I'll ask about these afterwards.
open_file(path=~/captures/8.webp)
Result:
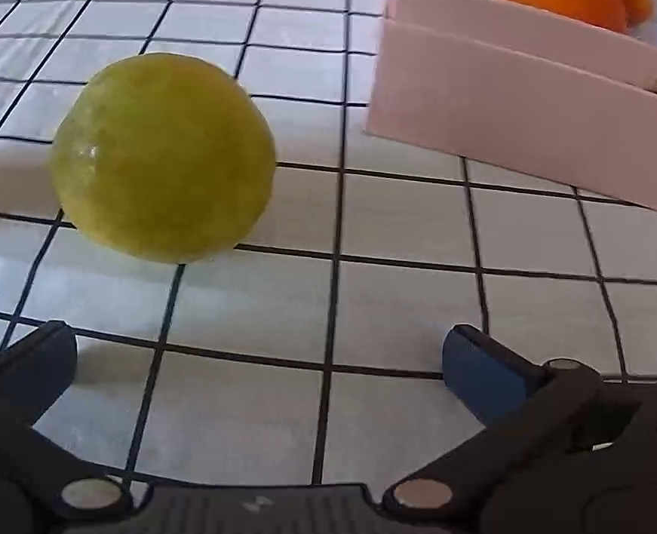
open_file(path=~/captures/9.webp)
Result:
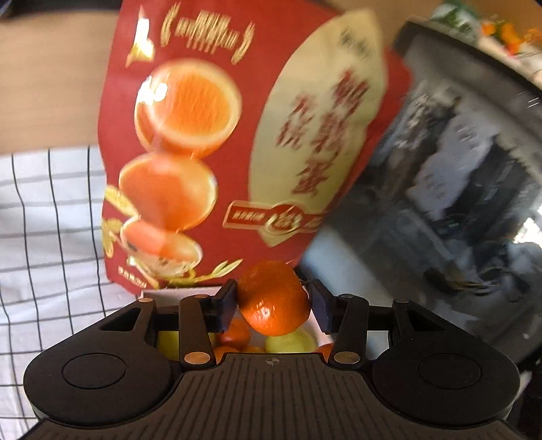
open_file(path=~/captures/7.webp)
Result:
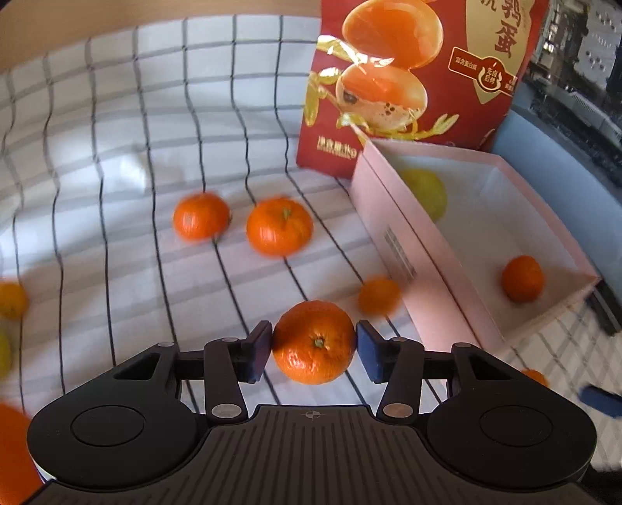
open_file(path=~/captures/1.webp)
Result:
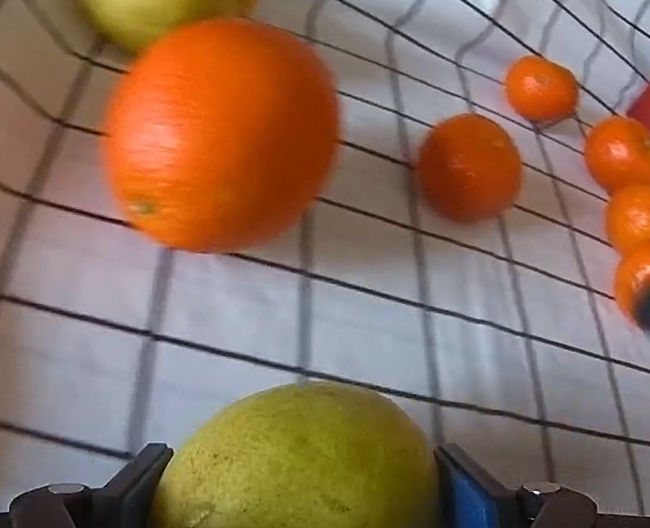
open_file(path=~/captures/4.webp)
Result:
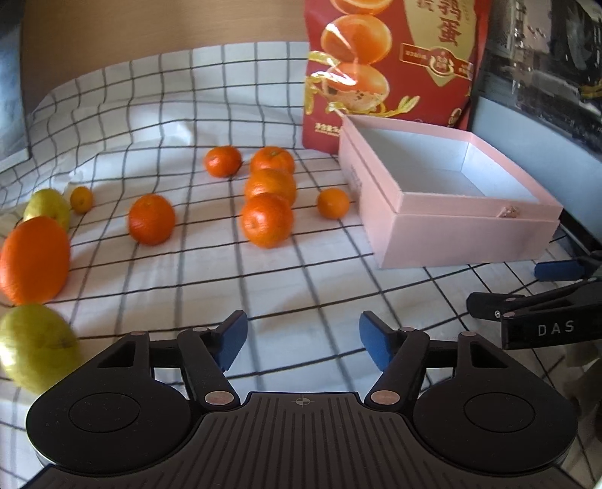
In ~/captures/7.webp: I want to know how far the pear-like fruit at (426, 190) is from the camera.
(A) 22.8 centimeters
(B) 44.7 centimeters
A

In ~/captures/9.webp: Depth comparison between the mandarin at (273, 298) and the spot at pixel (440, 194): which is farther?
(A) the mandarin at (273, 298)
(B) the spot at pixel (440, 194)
B

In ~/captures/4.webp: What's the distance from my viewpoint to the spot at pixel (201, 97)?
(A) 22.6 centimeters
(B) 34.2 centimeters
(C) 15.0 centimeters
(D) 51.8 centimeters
B

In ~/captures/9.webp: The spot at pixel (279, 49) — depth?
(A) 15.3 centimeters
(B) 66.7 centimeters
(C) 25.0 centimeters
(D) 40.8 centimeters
A

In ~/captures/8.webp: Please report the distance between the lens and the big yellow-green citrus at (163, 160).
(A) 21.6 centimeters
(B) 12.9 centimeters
B

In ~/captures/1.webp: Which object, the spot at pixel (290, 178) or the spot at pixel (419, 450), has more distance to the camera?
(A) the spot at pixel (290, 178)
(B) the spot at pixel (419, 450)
A

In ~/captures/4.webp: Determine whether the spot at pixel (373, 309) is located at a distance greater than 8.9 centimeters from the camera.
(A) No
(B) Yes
B

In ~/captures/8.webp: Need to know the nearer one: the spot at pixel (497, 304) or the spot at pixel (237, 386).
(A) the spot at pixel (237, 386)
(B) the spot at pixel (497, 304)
A

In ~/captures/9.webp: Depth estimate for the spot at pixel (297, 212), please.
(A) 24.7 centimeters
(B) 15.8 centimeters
A

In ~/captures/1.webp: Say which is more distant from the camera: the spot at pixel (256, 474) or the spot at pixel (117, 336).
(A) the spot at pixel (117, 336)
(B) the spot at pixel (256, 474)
A

